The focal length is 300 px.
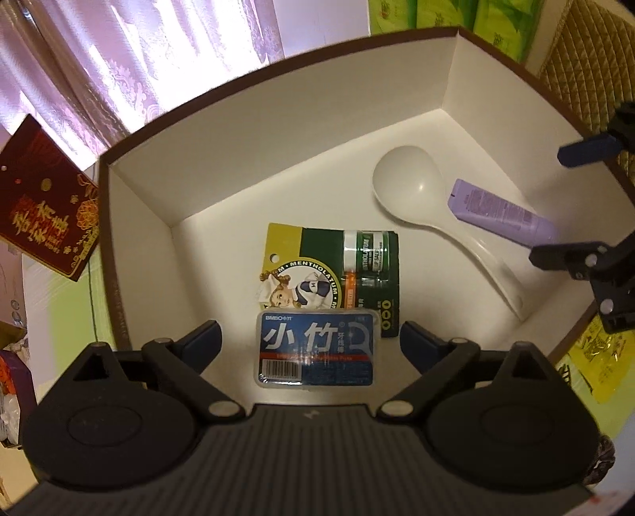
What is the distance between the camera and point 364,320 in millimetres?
192

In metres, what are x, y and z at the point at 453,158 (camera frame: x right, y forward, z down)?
(0.152, 0.276, -0.099)

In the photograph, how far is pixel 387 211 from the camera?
23.5 centimetres

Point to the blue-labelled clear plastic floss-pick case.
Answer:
[318, 347]

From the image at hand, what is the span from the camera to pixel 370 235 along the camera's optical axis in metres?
0.218

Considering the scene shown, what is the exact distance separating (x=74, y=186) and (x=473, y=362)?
1.123ft

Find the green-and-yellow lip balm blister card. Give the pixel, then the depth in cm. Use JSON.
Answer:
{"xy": [331, 266], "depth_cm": 24.1}

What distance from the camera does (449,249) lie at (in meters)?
0.237

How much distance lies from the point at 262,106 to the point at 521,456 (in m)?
0.246

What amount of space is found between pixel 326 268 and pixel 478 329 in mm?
138

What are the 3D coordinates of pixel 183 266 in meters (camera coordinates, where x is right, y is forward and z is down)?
(-0.117, 0.254, 0.014)

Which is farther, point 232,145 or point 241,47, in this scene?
point 241,47

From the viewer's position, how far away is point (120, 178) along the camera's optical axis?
0.194 meters

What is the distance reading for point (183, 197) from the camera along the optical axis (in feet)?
0.826

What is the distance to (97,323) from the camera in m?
0.244

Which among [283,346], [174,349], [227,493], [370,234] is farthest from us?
[370,234]

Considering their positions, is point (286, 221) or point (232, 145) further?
point (286, 221)

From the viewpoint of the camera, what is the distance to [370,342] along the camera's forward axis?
18.6 centimetres

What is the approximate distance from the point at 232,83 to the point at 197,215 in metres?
0.138
